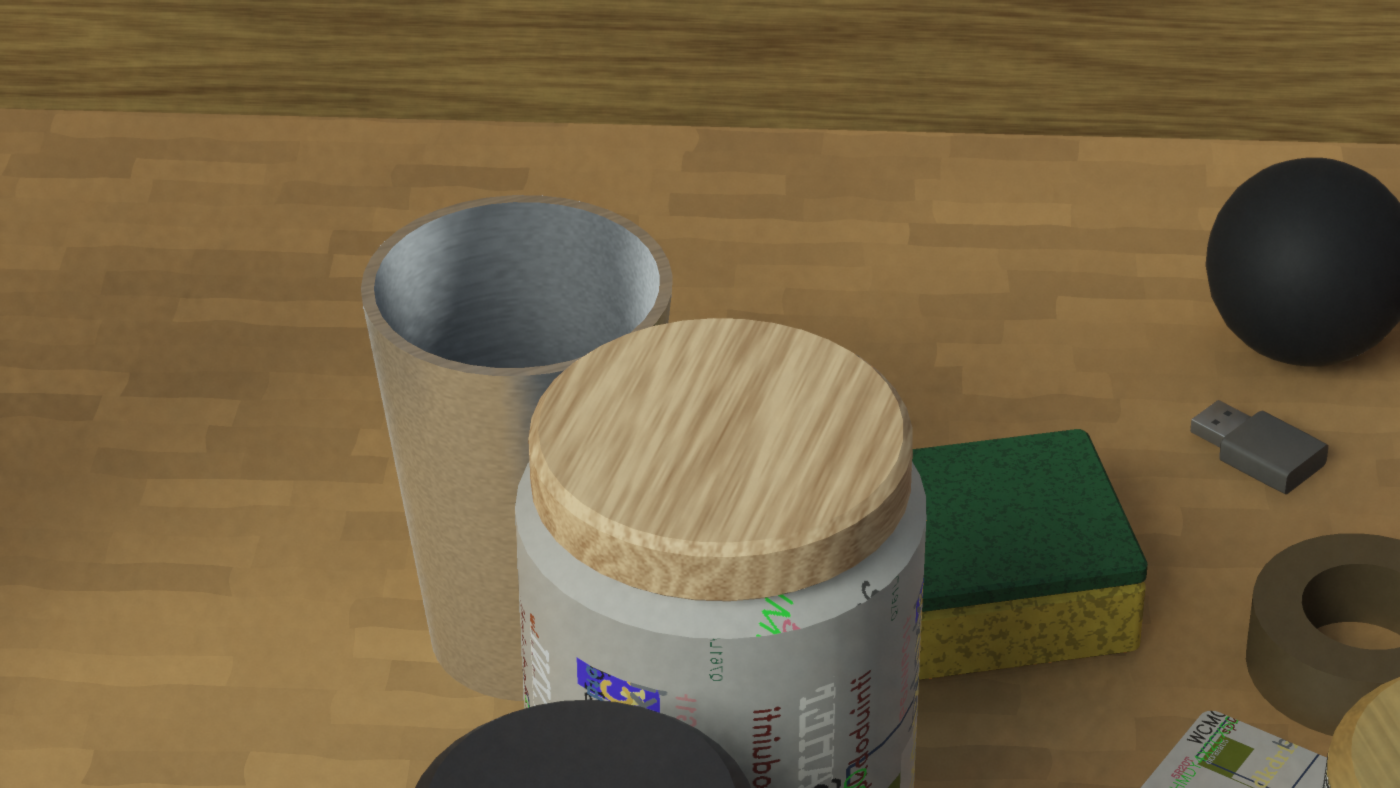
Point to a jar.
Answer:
(730,548)

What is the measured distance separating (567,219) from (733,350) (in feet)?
0.393

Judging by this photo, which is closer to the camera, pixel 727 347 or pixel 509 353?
pixel 727 347

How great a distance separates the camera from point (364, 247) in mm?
1008

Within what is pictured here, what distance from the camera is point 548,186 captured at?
1033 millimetres

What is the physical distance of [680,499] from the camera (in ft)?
2.256

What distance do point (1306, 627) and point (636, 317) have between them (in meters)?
0.178

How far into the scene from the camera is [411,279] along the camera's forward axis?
0.830m

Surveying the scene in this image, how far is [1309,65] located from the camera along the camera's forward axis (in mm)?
1266

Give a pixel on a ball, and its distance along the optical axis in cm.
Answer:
(1307, 262), 92.3 cm

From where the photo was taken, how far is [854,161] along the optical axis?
1.042 meters

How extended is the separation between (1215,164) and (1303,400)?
0.380 feet

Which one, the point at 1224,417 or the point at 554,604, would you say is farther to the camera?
the point at 1224,417

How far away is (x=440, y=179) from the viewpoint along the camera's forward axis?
103.6cm

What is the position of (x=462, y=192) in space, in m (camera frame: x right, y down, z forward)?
(-0.070, -0.059, 1.030)

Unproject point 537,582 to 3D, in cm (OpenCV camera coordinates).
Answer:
(-3.3, 3.8, 70.5)

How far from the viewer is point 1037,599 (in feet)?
2.788

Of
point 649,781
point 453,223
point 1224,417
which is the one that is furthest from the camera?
point 1224,417

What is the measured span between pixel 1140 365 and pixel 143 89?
481mm
